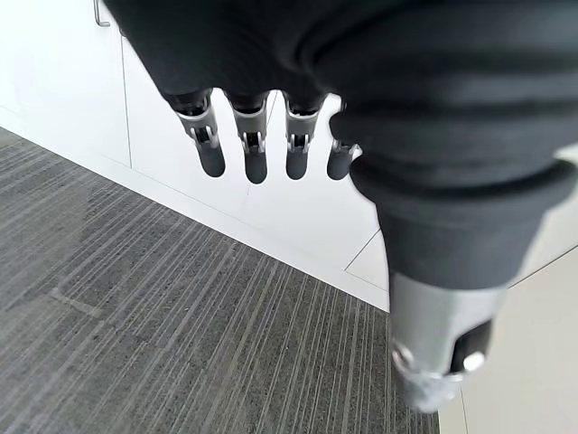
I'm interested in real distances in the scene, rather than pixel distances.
How far from the point at <295, 327> is the point at <94, 156>?
~851 mm
Say the depth of the point at <295, 327>.
~810 mm
From this vantage point, how far off is the point at <538, 194>?
~46 mm
which is deeper the point at <94, 156> or the point at <117, 353>
the point at <94, 156>
Report the depth value at the point at <8, 253>.
~670 mm
Range to the point at <152, 110>?
~746 mm
The point at <566, 372> — depth?
~513 mm
